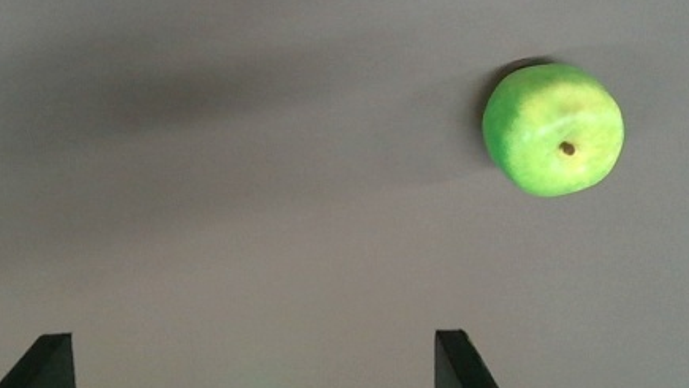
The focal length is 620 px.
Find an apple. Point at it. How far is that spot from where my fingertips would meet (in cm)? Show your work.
Where the fingertips would meet: pixel (254, 342), depth ≈ 16.4 cm
Apple: pixel (553, 132), depth ≈ 35.7 cm
Ahead = object depth − fingertip depth = 35.7 − 16.4 = 19.3 cm
Right of the fingertips ≈ 16.2 cm
Down from the fingertips ≈ -5.2 cm
Distance = √(ahead² + right² + down²) = √(19.3² + 16.2² + (-5.2)²) = 25.7 cm
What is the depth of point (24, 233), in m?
0.449
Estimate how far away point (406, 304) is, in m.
0.502
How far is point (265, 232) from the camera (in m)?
0.460
